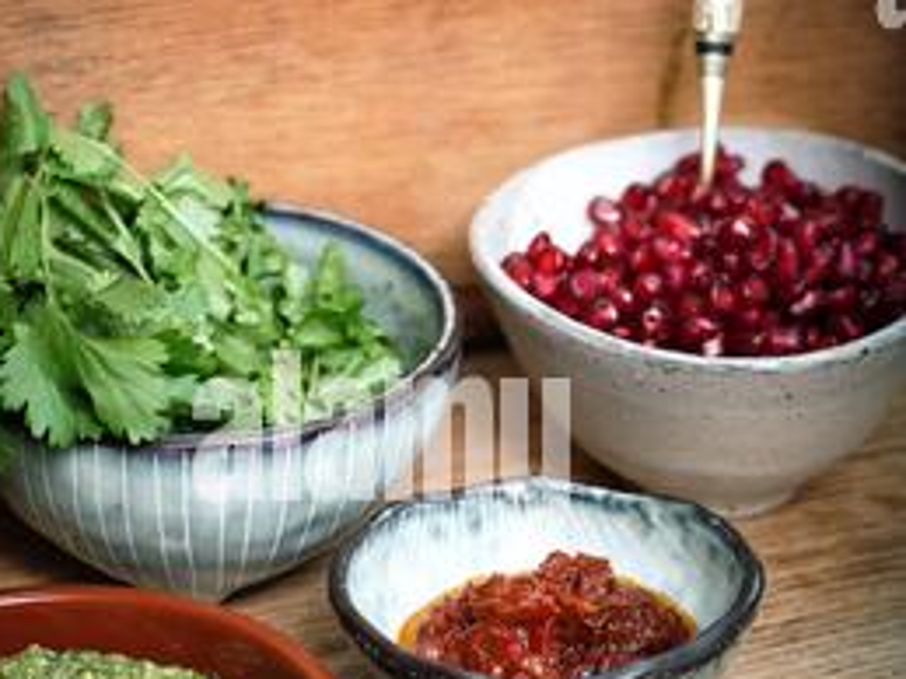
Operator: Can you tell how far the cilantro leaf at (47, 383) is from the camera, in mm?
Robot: The cilantro leaf at (47, 383) sits about 878 mm away.
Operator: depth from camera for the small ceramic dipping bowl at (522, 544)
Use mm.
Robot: 922 mm, roughly.
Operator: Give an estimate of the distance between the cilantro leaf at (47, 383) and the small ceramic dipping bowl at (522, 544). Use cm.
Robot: Roughly 14.6 cm.
